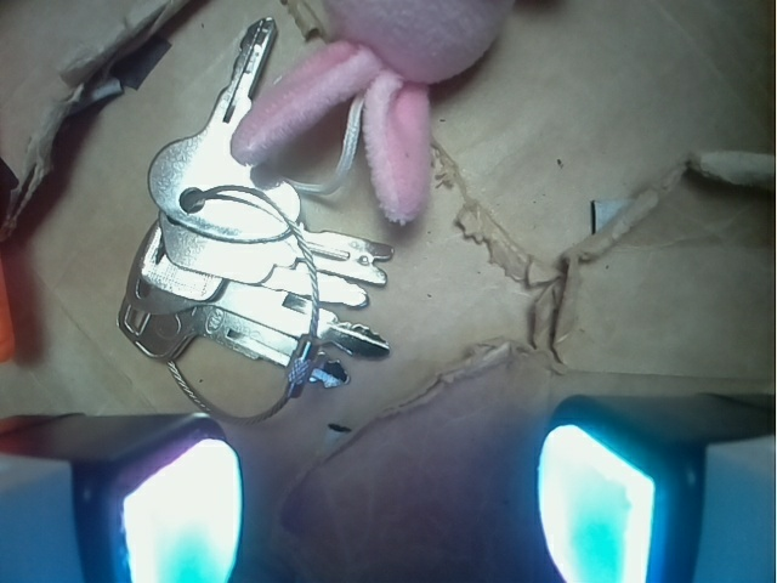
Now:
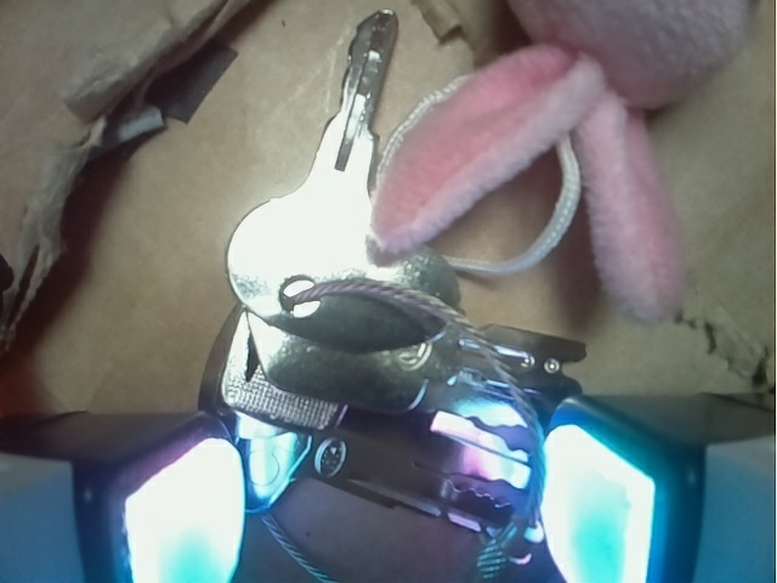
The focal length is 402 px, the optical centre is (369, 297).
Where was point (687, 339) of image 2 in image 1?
[473, 251]
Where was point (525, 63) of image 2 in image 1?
[330, 52]
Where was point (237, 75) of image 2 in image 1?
[170, 60]
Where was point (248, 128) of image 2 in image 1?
[175, 94]
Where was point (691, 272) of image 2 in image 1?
[474, 202]
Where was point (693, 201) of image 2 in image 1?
[480, 151]
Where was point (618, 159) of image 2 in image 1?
[382, 112]
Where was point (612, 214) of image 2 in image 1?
[373, 145]
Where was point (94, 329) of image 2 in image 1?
[67, 226]
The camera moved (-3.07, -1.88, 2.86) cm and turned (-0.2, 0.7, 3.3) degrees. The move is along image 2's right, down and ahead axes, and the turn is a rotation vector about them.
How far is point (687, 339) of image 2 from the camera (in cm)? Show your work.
In image 1: (473, 251)
Lens distortion: too large to triangulate
Depth by eye ≈ 6.2 cm
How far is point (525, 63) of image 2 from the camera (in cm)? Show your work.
In image 1: (330, 52)
Lens distortion: too large to triangulate
Depth by eye ≈ 4.7 cm
